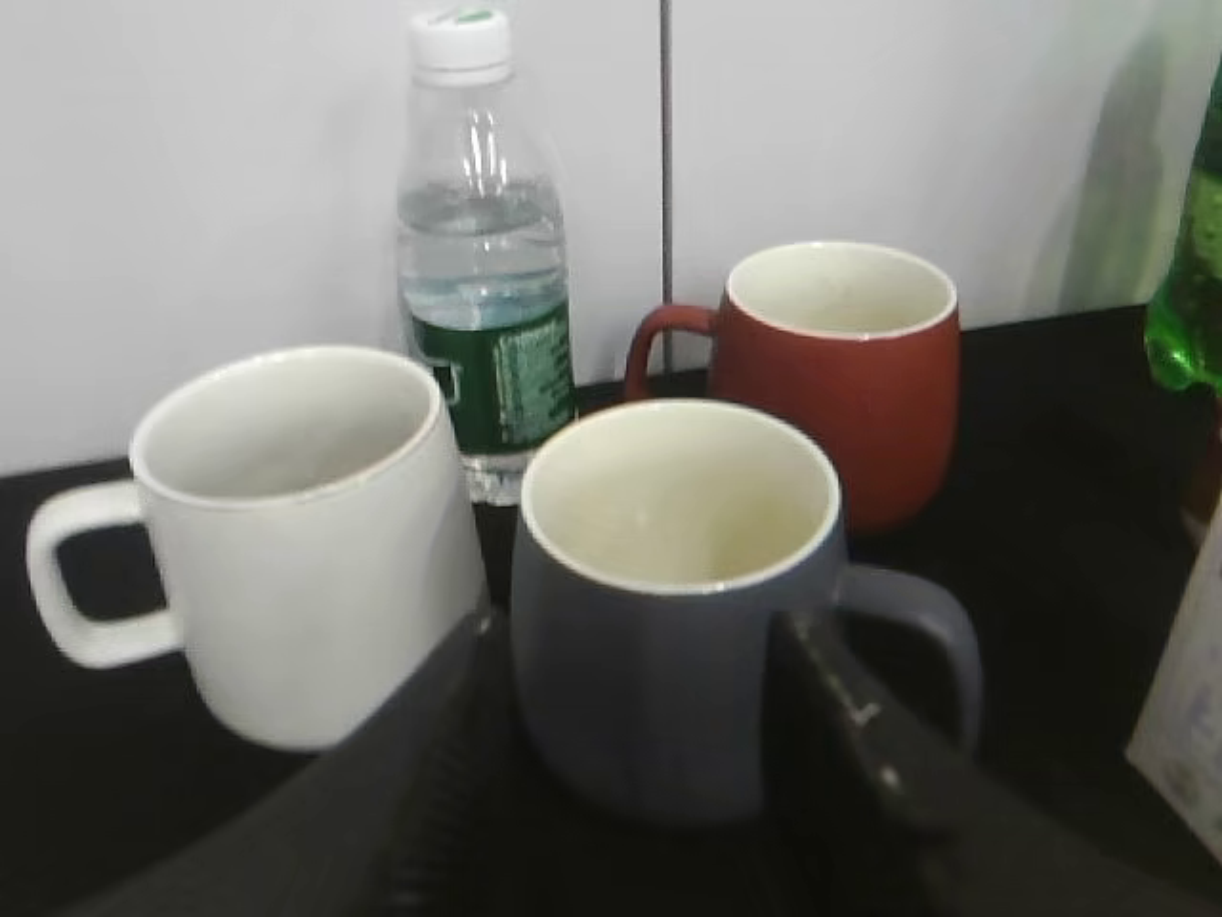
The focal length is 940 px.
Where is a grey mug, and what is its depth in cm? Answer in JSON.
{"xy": [671, 591], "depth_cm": 19.5}
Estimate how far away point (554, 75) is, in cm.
34.9
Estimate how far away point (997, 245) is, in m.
0.438
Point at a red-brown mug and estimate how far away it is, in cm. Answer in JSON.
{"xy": [841, 363], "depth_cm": 29.1}
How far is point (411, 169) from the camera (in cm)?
30.2
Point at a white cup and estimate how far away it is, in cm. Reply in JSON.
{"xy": [304, 535], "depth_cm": 22.6}
